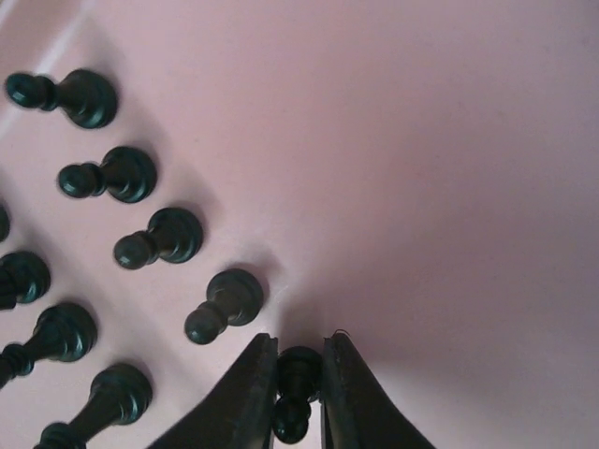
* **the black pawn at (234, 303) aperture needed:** 0.013 m
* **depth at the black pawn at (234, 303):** 0.092 m
